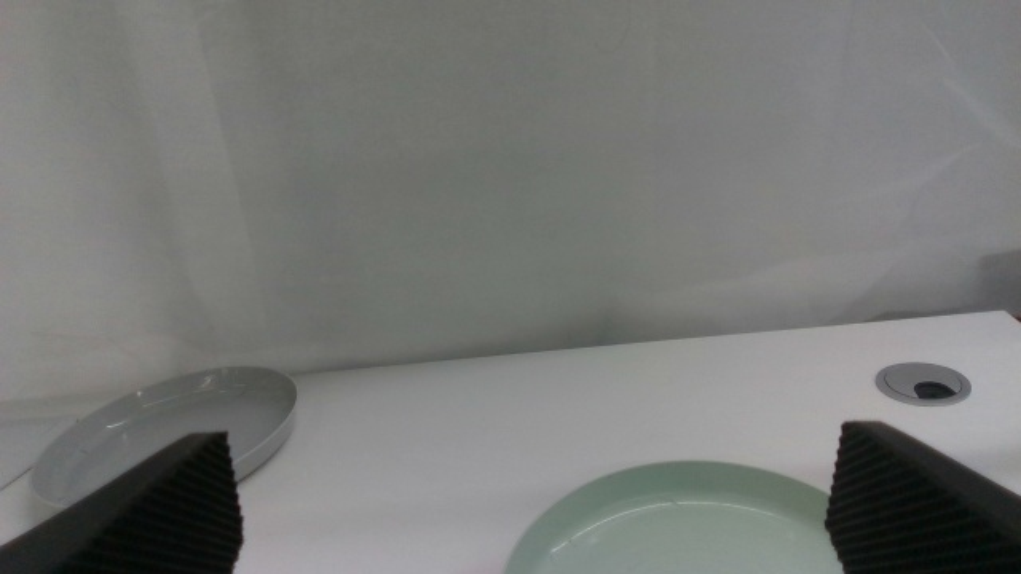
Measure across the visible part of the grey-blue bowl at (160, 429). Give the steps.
Physical size ≈ 18.6 cm
Edge pixels: (41, 453), (294, 413)
Size in pixels = sqrt((294 - 41)^2 + (453 - 413)^2) = 256 px
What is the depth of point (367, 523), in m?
0.435
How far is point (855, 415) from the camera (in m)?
0.474
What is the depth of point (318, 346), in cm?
64.3
